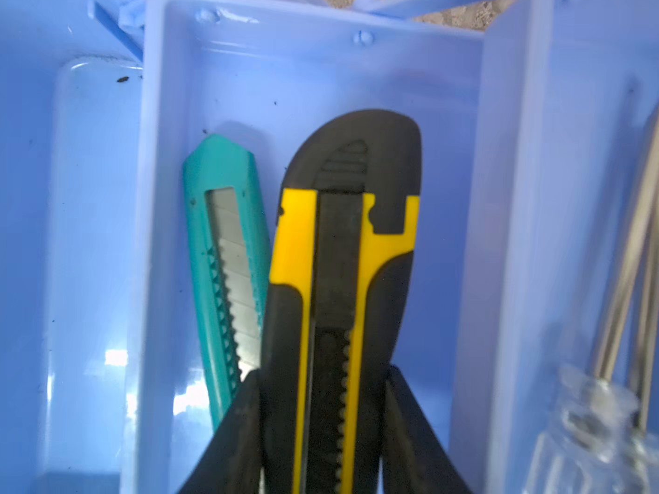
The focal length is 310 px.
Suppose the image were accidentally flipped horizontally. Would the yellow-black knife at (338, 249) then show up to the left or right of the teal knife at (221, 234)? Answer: Left.
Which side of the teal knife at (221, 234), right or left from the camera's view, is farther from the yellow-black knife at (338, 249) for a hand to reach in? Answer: Left.
